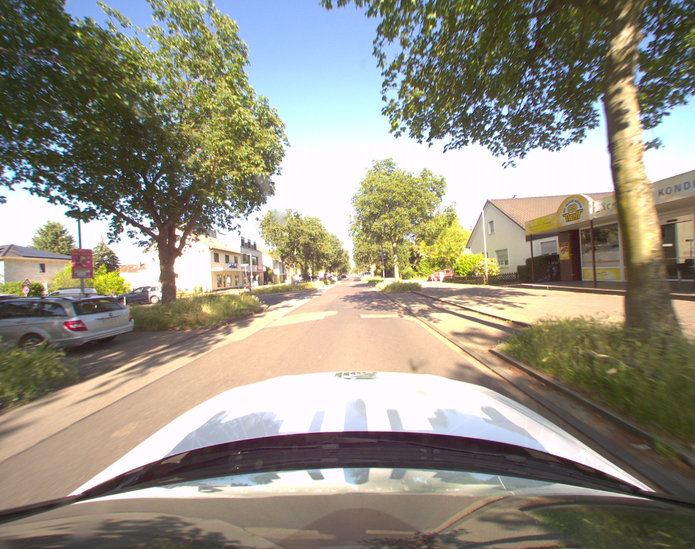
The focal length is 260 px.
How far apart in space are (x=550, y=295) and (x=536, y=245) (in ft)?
28.3

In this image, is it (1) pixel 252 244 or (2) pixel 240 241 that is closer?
(2) pixel 240 241

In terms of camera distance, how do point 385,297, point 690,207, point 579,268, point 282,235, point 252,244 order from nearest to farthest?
point 690,207 → point 579,268 → point 385,297 → point 282,235 → point 252,244

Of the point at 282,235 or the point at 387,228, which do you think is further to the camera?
the point at 282,235

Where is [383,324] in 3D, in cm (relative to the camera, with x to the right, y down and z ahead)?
(91, 153, 776)

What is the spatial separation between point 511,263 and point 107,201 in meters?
23.1

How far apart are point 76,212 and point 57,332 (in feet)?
15.9

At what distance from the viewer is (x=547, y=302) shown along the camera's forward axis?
8.80 meters

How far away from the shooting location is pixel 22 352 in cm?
456

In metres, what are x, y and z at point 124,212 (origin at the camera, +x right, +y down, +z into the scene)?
(-10.18, -2.65, 11.59)

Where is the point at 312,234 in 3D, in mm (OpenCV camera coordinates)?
(-5225, -4891, 33935)

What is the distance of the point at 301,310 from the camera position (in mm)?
11801

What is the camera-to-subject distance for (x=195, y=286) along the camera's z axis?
32.9 m

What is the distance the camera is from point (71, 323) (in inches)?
241

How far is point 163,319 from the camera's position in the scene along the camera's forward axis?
9206 millimetres

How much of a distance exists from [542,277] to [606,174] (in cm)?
1379

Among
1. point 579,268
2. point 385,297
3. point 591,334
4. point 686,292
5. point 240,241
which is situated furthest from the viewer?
point 240,241

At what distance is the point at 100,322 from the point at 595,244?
61.5 feet

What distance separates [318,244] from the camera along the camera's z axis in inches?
1579

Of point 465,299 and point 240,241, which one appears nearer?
point 465,299

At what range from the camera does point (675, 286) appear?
826 centimetres

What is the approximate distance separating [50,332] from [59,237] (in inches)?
2595

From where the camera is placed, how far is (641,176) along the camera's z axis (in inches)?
129
